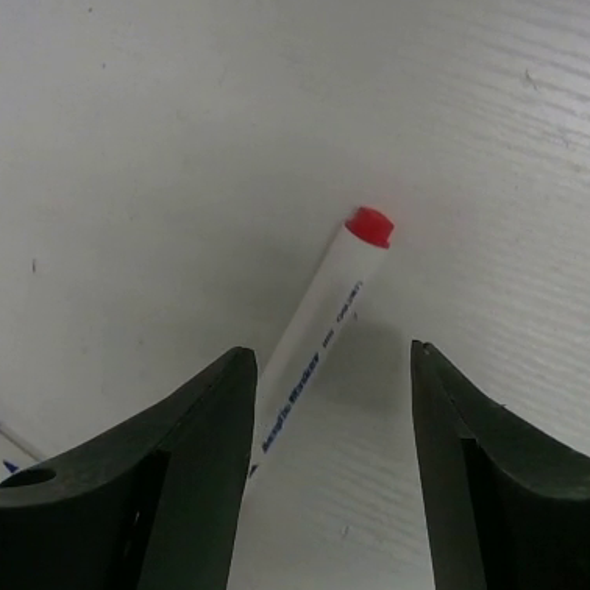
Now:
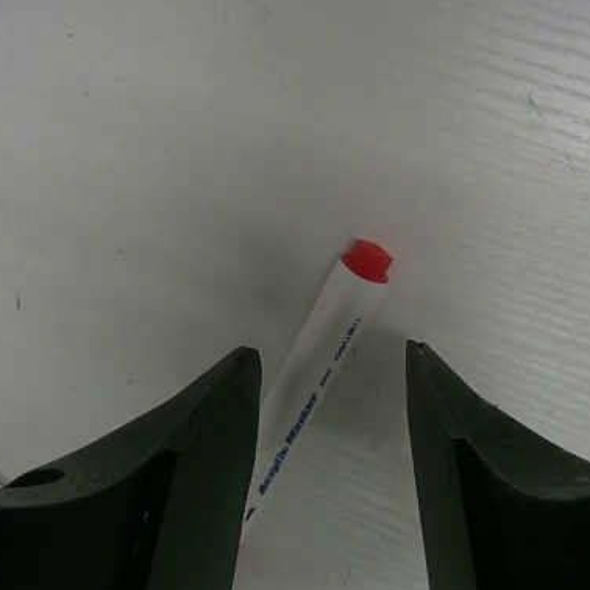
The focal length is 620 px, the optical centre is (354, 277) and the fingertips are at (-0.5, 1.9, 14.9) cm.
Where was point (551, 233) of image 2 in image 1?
[545, 204]
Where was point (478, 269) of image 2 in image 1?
[474, 237]
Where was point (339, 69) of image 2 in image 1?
[346, 45]
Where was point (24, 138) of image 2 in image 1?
[42, 109]
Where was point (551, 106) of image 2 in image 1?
[547, 82]
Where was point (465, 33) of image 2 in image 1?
[467, 11]
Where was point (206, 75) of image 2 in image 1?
[219, 50]
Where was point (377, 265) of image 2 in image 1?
[379, 231]
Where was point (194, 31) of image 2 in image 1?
[208, 7]
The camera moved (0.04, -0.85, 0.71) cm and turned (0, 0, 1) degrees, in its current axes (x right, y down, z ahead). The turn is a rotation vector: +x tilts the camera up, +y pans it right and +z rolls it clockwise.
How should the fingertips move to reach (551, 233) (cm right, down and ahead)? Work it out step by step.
In image 1: (545, 204)
Lens distortion: small
Corrected for the turn = (545, 204) rotated by (0, 0, -1) degrees = (544, 201)
Parallax in y = 201 - 233 = -32 px
Pixels from centre = 201 - 277 = -76 px
Depth = (focal length * move down - pixels from centre * move ahead) / parallax = (620 * (-0.85) - (-76) * 0.71) / (-32) = (-527 - (-53.96)) / (-32) = -473.04 / (-32) = 14.8 cm
Right of the camera = (x - centre x) * depth / focal length = (551 - 354) * 14.8 / 620 = 4.7 cm
Down from the camera = (y - centre y) * depth / focal length = (233 - 277) * 14.8 / 620 = -1.1 cm
Offset = (right, down, depth) - fingertips = (4.7, -1.1, 14.8) - (-0.5, 1.9, 14.9) = (5.2, -3.0, -0.1) cm
Is that point where the fingertips would close? no
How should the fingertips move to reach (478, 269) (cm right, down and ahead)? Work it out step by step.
In image 1: (474, 237)
Lens distortion: small
Corrected for the turn = (474, 237) rotated by (0, 0, -1) degrees = (473, 235)
Parallax in y = 235 - 269 = -34 px
Pixels from centre = 235 - 277 = -42 px
Depth = (focal length * move down - pixels from centre * move ahead) / parallax = (620 * (-0.85) - (-42) * 0.71) / (-34) = (-527 - (-29.82)) / (-34) = -497.18 / (-34) = 14.6 cm
Right of the camera = (x - centre x) * depth / focal length = (478 - 354) * 14.6 / 620 = 2.9 cm
Down from the camera = (y - centre y) * depth / focal length = (269 - 277) * 14.6 / 620 = -0.2 cm
Offset = (right, down, depth) - fingertips = (2.9, -0.2, 14.6) - (-0.5, 1.9, 14.9) = (3.4, -2.1, -0.3) cm
Is that point where the fingertips would close? maybe
